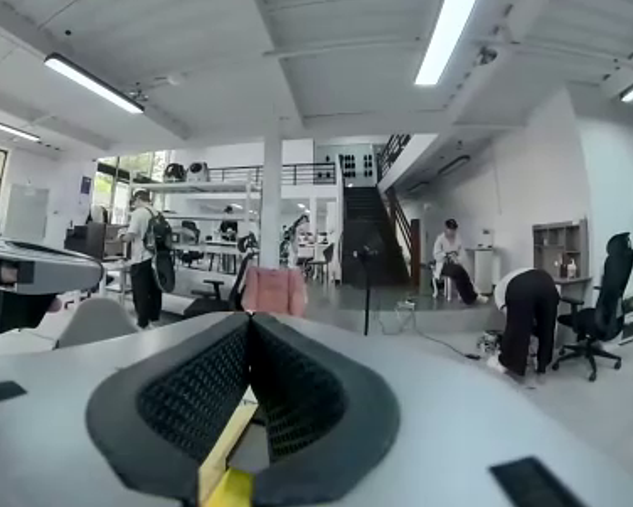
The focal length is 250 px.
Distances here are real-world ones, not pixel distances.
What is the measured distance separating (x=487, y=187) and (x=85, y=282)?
16.553ft

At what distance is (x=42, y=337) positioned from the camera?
1724mm

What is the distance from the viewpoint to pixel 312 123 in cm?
325.9

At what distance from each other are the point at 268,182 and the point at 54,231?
17.337ft

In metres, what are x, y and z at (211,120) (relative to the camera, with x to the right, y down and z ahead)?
(-1.510, -1.946, 3.201)

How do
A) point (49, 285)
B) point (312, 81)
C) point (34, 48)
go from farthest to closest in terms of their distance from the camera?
point (312, 81)
point (34, 48)
point (49, 285)

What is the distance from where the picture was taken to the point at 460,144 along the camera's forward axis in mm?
4223

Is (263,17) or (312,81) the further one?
(312,81)

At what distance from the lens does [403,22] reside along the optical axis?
1528 millimetres

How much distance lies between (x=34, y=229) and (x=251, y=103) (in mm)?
5554

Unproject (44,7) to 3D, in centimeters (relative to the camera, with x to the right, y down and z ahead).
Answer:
(-198.7, -178.0, 62.6)

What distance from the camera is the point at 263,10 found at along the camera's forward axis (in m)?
1.250

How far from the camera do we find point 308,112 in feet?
10.181

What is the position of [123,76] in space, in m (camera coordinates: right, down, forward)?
(-2.045, -1.868, 1.811)

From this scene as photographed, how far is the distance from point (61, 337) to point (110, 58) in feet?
8.286

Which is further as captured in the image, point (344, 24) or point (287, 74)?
point (287, 74)

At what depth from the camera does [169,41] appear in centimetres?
145.7

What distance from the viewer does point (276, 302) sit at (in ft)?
9.013

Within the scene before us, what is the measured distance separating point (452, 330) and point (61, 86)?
578.8 centimetres

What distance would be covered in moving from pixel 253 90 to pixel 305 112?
0.860m

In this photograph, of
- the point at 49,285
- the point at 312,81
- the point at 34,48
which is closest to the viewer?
the point at 49,285

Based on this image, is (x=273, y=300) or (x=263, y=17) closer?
(x=263, y=17)

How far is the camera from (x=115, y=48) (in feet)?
4.430
